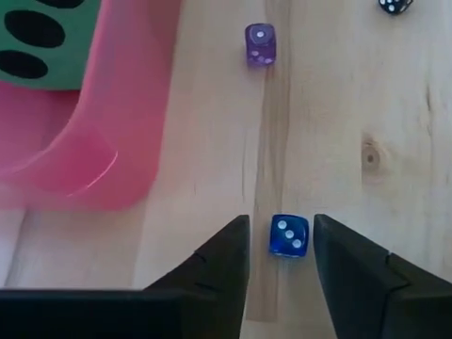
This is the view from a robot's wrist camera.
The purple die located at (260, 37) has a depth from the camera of 13.4 centimeters.
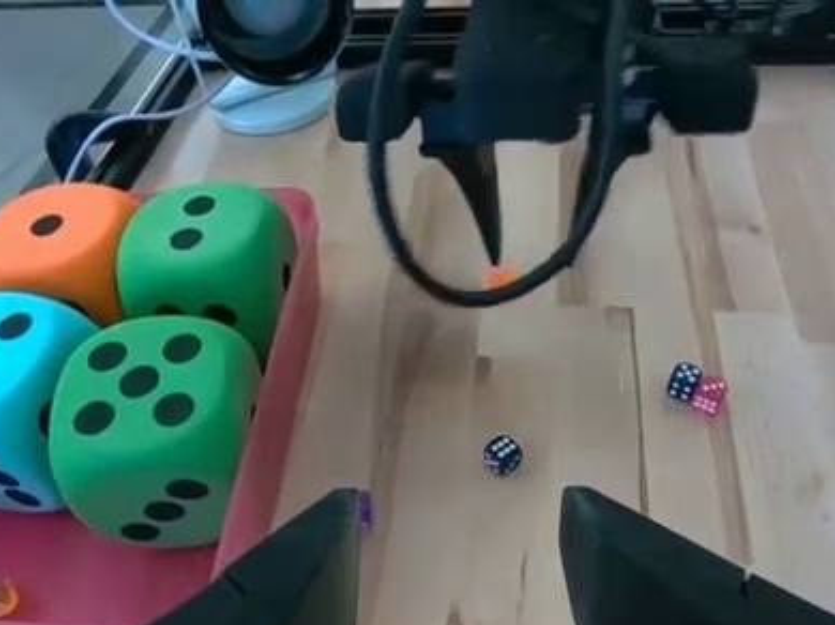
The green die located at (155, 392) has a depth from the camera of 28.3 centimeters.
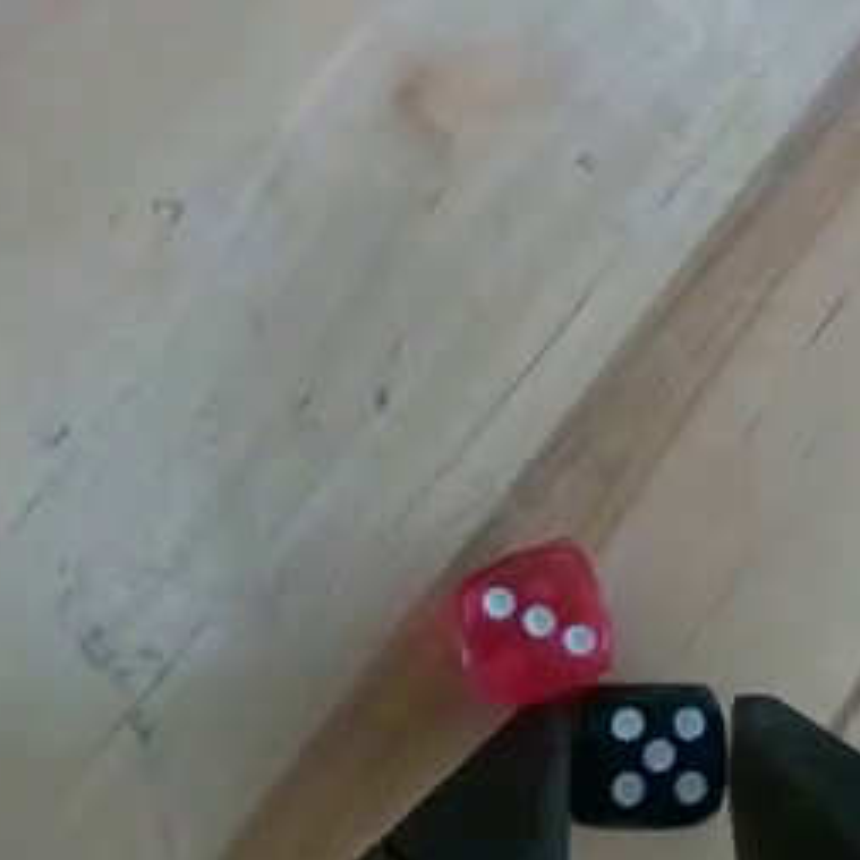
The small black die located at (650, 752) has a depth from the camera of 10.4 centimeters.
